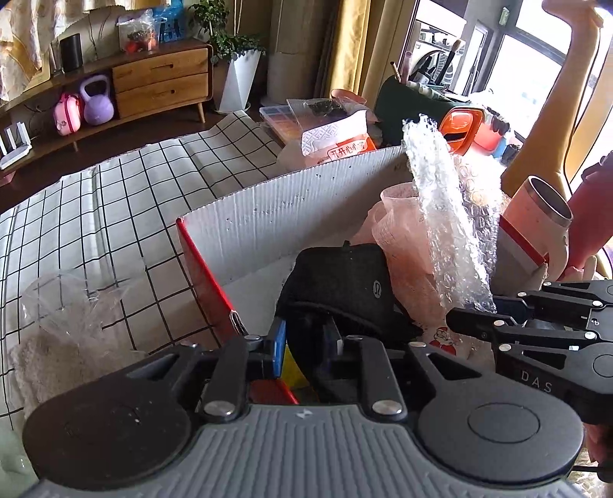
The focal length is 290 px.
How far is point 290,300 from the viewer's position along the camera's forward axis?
0.529 feet

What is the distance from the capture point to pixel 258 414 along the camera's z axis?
57mm

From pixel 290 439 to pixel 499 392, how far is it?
0.05 meters

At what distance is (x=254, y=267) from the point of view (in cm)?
28.8

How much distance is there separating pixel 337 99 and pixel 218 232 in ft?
1.21

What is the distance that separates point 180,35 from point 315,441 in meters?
1.85

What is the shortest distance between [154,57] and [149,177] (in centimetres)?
114.0

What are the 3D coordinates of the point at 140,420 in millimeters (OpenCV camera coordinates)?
(-36, 37, 48)

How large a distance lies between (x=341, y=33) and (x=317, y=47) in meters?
0.21

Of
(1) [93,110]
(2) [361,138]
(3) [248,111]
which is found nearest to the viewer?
(2) [361,138]

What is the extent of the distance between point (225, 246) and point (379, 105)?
1.279ft

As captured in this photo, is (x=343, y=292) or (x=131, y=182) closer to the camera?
(x=343, y=292)

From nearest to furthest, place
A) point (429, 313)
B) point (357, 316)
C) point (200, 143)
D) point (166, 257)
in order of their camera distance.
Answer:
point (357, 316) → point (429, 313) → point (166, 257) → point (200, 143)

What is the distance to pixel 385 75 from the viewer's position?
1362mm

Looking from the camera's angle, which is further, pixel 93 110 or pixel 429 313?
pixel 93 110

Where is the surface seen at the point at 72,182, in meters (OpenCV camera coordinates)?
(-0.378, -0.119, 0.346)

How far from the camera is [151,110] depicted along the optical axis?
1.19m

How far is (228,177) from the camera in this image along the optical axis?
1.236 feet

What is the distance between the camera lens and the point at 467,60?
5.494 ft

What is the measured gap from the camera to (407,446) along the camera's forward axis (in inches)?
1.79

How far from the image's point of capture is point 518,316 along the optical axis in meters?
0.16

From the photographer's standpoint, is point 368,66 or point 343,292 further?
point 368,66

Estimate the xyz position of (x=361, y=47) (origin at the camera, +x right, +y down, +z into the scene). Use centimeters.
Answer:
(30.7, -110.6, 121.4)
